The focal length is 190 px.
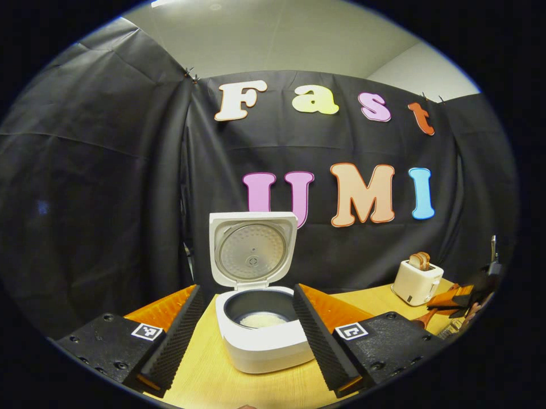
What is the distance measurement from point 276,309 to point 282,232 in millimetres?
275

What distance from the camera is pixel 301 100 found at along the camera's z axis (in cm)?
78.1

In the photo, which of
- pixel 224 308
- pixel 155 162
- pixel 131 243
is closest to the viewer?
pixel 224 308

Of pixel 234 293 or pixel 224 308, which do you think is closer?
pixel 224 308

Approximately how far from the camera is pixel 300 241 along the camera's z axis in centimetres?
78.9

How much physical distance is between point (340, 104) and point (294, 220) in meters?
0.768

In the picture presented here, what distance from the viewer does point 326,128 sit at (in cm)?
77.5

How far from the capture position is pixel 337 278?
77.9cm

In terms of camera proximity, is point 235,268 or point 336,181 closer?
point 235,268

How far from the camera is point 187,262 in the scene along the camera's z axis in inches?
28.02

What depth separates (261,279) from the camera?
0.485m

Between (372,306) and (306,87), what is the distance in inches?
47.75

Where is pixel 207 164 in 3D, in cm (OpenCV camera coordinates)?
(-29.7, -21.1, 77.3)

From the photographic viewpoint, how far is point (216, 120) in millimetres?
806

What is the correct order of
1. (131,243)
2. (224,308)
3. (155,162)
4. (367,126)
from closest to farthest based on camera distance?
(224,308) < (131,243) < (155,162) < (367,126)

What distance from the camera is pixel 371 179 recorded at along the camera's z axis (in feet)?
2.487

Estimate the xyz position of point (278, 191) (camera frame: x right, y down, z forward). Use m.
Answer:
(0.027, -0.067, 0.795)

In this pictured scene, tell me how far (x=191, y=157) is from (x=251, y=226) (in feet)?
1.726

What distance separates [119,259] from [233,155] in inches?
26.78

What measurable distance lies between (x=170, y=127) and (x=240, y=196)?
0.491m

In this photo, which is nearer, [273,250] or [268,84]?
[273,250]

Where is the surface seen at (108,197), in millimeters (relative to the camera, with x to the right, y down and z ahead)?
(-432, -25, 334)

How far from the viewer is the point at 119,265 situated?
348 millimetres
